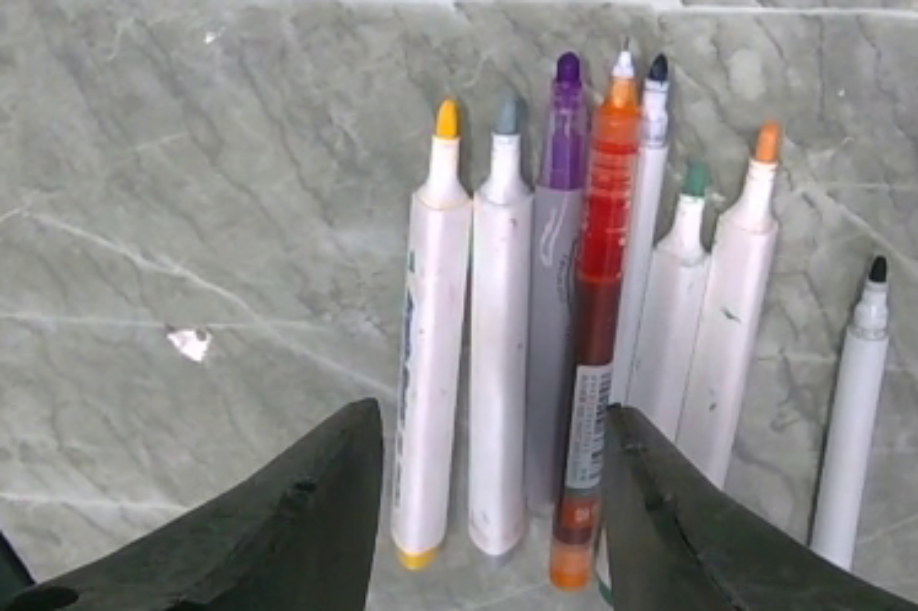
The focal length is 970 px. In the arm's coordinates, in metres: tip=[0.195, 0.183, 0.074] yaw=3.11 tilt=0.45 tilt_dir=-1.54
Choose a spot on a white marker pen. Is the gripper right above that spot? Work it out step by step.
White marker pen: at (440, 207)
Where the gripper would land: (506, 282)
Gap right in the image ≈ -0.013 m
Gap up in the image ≈ 0.017 m
Image right, in the arm's axes = (cos(yaw), sin(yaw)) = (cos(3.11), sin(3.11)) = (-1.000, 0.032)
Image up, in the arm's axes = (-sin(yaw), cos(yaw)) = (-0.032, -1.000)
Move = gap right × image right + gap up × image up = -0.013 × (-1.000, 0.032) + 0.017 × (-0.032, -1.000) = (0.012, -0.017) m
Goal = tip + move = (0.195, 0.183) + (0.012, -0.017) = (0.207, 0.166) m
Distance to move = √(0.012² + (-0.017)²) = 0.021 m
Lined up (within 0.02 m)? 0.021 ≥ 0.02, so no
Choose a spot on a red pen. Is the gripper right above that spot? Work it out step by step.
Red pen: at (614, 133)
Where the gripper would land: (506, 282)
Gap right in the image ≈ 0.021 m
Gap up in the image ≈ 0.034 m
Image right, in the arm's axes = (cos(yaw), sin(yaw)) = (cos(3.11), sin(3.11)) = (-1.000, 0.032)
Image up, in the arm's axes = (-sin(yaw), cos(yaw)) = (-0.032, -1.000)
Move = gap right × image right + gap up × image up = 0.021 × (-1.000, 0.032) + 0.034 × (-0.032, -1.000) = (-0.022, -0.033) m
Goal = tip + move = (0.195, 0.183) + (-0.022, -0.033) = (0.173, 0.150) m
Distance to move = √((-0.022)² + (-0.033)²) = 0.040 m
Lined up (within 0.02 m)? 0.040 ≥ 0.02, so no
